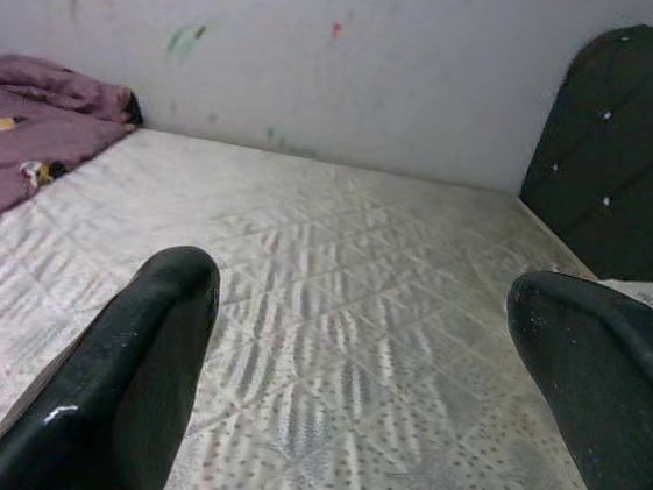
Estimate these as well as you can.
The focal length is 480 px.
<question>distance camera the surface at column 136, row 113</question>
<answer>Approximately 144.6 cm.</answer>
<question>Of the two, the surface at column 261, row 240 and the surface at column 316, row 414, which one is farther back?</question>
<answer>The surface at column 261, row 240.</answer>
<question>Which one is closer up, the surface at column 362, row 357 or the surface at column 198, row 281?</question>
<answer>The surface at column 198, row 281.</answer>
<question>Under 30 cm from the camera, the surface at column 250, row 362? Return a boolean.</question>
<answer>False</answer>
